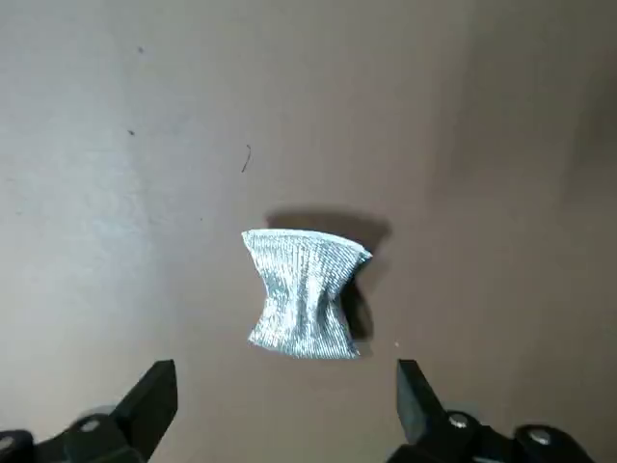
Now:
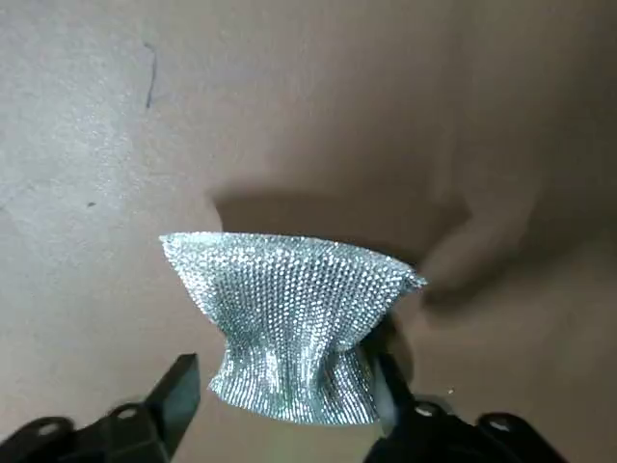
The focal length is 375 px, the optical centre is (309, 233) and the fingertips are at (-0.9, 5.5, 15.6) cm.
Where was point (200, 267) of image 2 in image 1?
[260, 247]
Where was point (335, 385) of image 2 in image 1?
[326, 321]
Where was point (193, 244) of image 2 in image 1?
[259, 235]
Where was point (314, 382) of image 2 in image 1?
[315, 318]
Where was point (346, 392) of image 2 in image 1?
[333, 327]
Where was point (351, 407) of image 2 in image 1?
[336, 339]
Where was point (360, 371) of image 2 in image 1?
[340, 317]
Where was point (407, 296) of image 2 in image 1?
[363, 265]
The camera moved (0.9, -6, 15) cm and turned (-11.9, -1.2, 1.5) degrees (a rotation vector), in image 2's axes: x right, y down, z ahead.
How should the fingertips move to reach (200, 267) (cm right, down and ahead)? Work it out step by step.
Match in image 1: (260, 247)
Lens distortion: small
Without the rotation = (260, 247) rotated by (11.9, 1.2, -1.5) degrees = (267, 170)
Disparity in y = 170 − 267 = -97 px
Pixels from centre = 170 − 233 = -63 px
Depth = (focal length × move down − pixels from centre × move ahead) ÷ disparity = (375 × (-6) − (-63) × 15) ÷ (-97) = (-2250 − (-945)) ÷ (-97) = -1305 ÷ (-97) = 13.5 cm
Right of the camera = (x − centre x) × depth ÷ focal length = (200 − 309) × 13.5 ÷ 375 = -3.9 cm
Down from the camera = (y − centre y) × depth ÷ focal length = (267 − 233) × 13.5 ÷ 375 = 1.2 cm
Offset = (right, down, depth) − fingertips = (-3.9, 1.2, 13.5) − (-0.9, 5.5, 15.6) = (-3.0, -4.3, -2.1) cm
Would the fingertips close on that exact spot? no
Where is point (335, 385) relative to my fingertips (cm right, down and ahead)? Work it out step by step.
Match in image 1: (326, 321)
Lens distortion: small
Without the rotation = (326, 321) rotated by (11.9, 1.2, -1.5) degrees = (335, 241)
Disparity in y = 241 − 385 = -144 px
Pixels from centre = 241 − 233 = 8 px
Depth = (focal length × move down − pixels from centre × move ahead) ÷ disparity = (375 × (-6) − 8 × 15) ÷ (-144) = (-2250 − 120) ÷ (-144) = -2370 ÷ (-144) = 16.5 cm
Right of the camera = (x − centre x) × depth ÷ focal length = (335 − 309) × 16.5 ÷ 375 = 1.1 cm
Down from the camera = (y − centre y) × depth ÷ focal length = (385 − 233) × 16.5 ÷ 375 = 6.7 cm
Offset = (right, down, depth) − fingertips = (1.1, 6.7, 16.5) − (-0.9, 5.5, 15.6) = (2.0, 1.2, 0.9) cm
Would the fingertips close on that exact spot? maybe
